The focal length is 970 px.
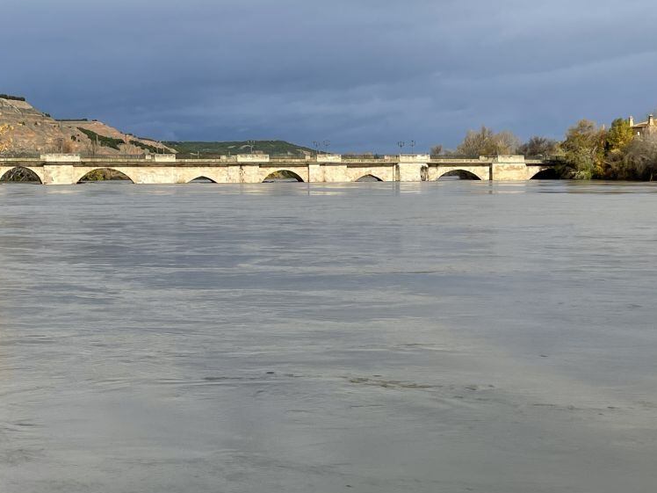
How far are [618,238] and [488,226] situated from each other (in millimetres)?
7878

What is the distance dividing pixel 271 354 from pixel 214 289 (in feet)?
21.3

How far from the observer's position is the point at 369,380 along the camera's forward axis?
9348mm

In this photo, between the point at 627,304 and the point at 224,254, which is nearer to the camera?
the point at 627,304

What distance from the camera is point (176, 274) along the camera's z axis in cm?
1963

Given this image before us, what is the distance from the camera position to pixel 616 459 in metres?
6.72

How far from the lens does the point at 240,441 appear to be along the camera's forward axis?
724 centimetres

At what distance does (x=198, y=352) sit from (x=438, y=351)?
2689mm

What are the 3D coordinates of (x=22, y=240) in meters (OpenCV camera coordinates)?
(-9.37, -0.18, 29.92)

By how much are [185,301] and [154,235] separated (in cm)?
1784

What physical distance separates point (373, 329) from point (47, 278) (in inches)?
348

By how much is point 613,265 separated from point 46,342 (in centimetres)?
1326

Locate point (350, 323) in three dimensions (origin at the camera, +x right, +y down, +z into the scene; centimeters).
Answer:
(30, 103, 1297)

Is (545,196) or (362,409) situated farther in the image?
(545,196)

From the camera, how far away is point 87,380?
30.7 ft

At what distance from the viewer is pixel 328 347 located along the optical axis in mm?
11185

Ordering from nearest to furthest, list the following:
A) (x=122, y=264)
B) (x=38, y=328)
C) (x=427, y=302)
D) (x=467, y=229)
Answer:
(x=38, y=328) < (x=427, y=302) < (x=122, y=264) < (x=467, y=229)

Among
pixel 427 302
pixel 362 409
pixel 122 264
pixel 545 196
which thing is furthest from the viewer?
pixel 545 196

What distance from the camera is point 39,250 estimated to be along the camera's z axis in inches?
1023

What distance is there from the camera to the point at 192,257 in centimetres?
2372

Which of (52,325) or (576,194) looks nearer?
(52,325)

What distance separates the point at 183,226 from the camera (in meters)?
38.5

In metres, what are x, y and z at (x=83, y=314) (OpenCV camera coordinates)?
(-3.53, 0.98, 14.03)
